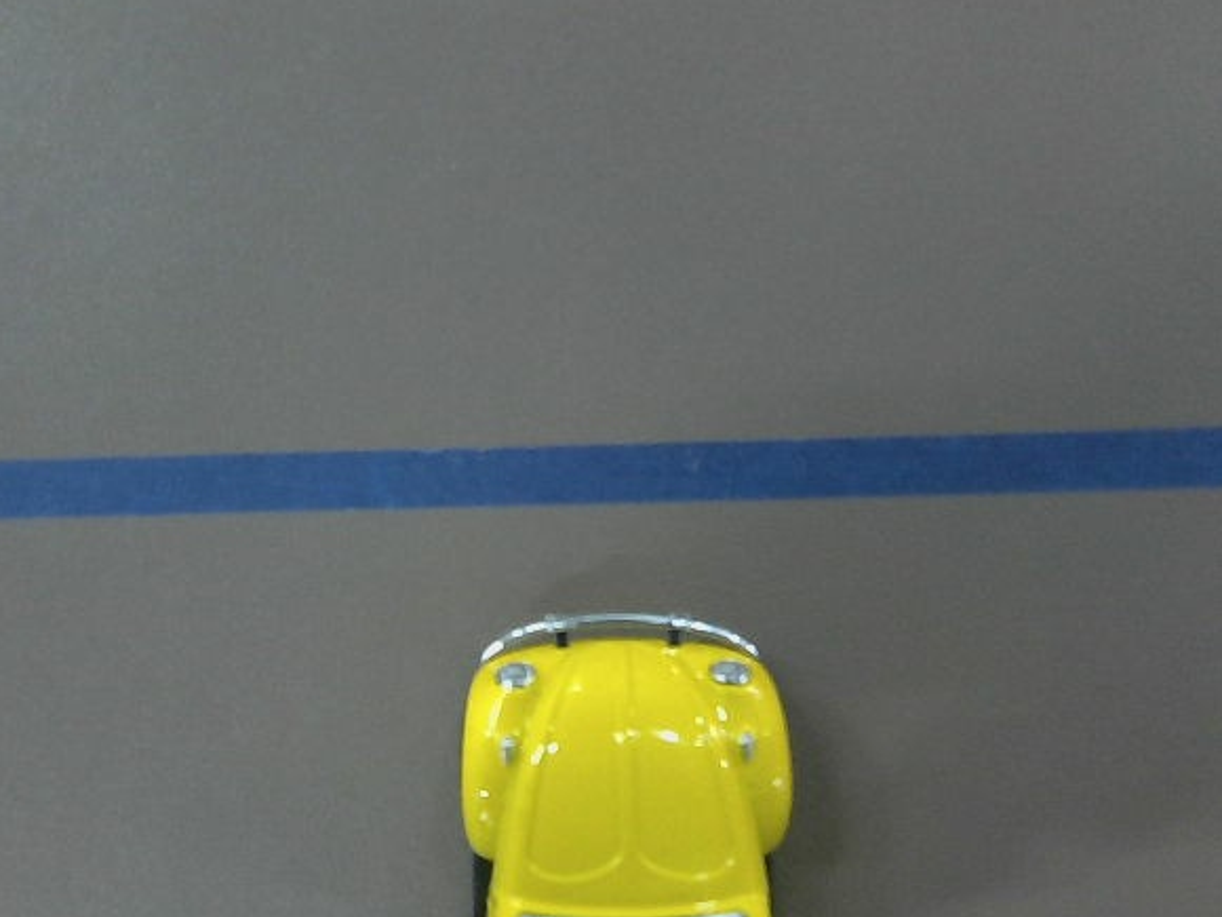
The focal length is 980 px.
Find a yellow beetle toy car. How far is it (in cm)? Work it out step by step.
Position in the image: (628, 743)
Edges: (462, 800), (791, 800)
Apparent size = 791 - 462 = 329 px
Real size: about 4.5 cm
Distance from the camera = focal length * real size / apparent size = 980 * 4.5 / 329 = 13.4 cm
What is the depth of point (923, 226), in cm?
16.9
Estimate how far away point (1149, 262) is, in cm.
16.8
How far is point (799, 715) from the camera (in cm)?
16.2
